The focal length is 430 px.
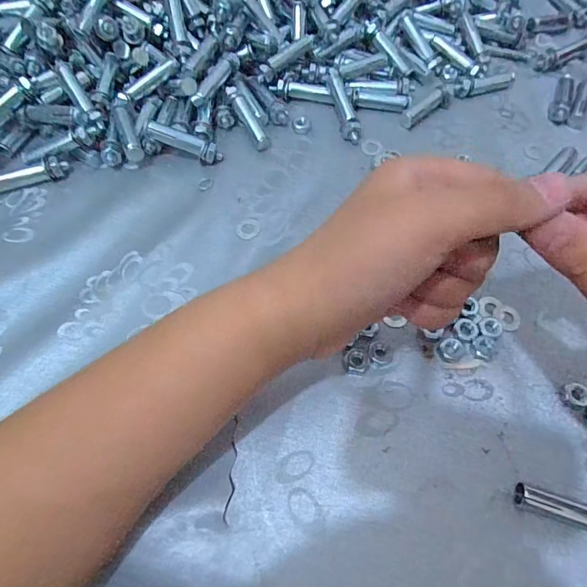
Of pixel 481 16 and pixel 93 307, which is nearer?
pixel 93 307

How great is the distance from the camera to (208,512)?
205mm

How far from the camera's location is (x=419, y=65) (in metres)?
0.36

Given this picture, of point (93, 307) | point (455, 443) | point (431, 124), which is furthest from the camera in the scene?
point (431, 124)

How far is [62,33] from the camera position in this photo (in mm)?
325

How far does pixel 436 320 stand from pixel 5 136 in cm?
32.0

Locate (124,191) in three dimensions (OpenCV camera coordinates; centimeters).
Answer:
(-11.8, -7.2, 30.4)

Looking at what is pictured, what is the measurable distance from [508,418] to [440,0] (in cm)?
36.0

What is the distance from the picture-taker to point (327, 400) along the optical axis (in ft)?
0.77

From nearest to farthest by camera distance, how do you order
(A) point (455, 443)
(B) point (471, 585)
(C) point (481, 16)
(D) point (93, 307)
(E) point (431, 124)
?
(B) point (471, 585)
(A) point (455, 443)
(D) point (93, 307)
(E) point (431, 124)
(C) point (481, 16)

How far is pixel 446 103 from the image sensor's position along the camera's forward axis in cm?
34.9

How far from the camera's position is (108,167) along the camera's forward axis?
31.3 cm

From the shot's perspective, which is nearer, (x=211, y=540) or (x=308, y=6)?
(x=211, y=540)

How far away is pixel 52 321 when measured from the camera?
249mm

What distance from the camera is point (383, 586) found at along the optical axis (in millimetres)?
200

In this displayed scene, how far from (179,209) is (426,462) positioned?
0.22 meters

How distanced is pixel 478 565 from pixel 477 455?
0.158ft

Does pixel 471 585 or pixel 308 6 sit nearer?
pixel 471 585

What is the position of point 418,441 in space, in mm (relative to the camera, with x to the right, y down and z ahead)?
(65, 77, 226)

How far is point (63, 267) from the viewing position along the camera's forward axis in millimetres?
267

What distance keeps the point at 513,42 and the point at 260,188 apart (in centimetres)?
27.7

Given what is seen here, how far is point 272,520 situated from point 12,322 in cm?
18.2

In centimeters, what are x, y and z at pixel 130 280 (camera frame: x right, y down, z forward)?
(-9.9, -0.8, 26.2)
